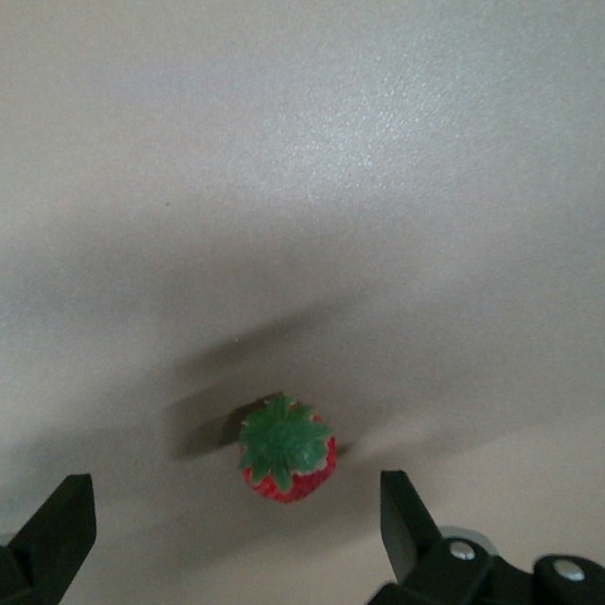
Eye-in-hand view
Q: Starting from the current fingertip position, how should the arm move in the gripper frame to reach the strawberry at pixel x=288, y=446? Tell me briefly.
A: Approximately 1.6 centimetres right, 1.7 centimetres up and 1.1 centimetres back.
